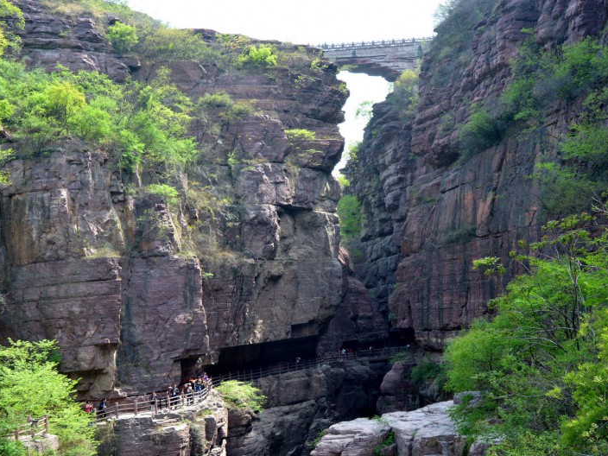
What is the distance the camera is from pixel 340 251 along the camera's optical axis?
50.5 metres

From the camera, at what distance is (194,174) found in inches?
1614

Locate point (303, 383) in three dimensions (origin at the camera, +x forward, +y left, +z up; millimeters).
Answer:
(42098, 28, -8961)

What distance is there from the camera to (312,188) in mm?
44919

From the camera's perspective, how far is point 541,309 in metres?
21.9

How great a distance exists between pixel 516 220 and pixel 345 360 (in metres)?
16.4

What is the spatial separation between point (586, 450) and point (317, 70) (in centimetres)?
3885

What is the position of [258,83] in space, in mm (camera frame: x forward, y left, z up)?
(48085, 2983, 9506)

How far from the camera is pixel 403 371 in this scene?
44129mm

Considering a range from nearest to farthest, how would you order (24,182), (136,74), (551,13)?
1. (24,182)
2. (551,13)
3. (136,74)

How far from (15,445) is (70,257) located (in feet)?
31.7

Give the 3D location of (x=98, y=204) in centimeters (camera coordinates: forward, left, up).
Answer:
(3249, 918, 106)

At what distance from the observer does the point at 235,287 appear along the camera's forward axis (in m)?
38.9

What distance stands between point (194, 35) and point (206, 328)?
73.4 feet

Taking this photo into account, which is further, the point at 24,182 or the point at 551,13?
the point at 551,13

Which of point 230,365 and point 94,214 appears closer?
point 94,214

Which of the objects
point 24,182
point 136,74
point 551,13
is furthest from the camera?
point 136,74

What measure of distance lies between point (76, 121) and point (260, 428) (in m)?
18.2

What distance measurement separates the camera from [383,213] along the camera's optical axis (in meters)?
52.8

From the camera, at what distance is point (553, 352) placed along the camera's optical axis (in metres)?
22.4

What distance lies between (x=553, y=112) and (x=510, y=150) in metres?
3.51

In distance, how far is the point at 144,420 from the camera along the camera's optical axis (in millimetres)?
29233

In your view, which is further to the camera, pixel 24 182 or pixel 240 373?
pixel 240 373
